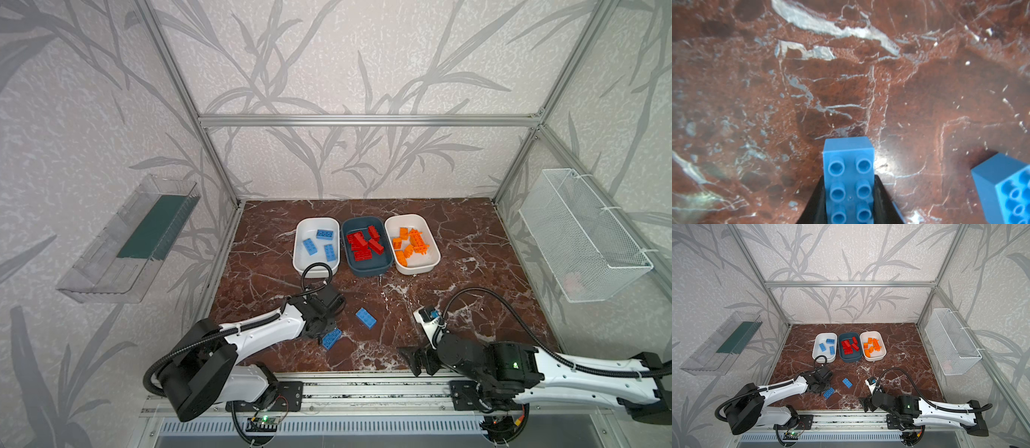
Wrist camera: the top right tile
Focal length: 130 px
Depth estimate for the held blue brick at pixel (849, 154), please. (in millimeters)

The depth is 76 millimeters.

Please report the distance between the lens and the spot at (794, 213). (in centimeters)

Estimated at 10.0 centimeters.

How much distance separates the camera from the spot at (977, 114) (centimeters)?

10.5 centimeters or so.

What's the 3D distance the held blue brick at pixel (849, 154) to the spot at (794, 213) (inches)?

~2.8 inches

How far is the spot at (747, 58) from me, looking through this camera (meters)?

0.078 meters.

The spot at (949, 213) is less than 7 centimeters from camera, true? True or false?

false

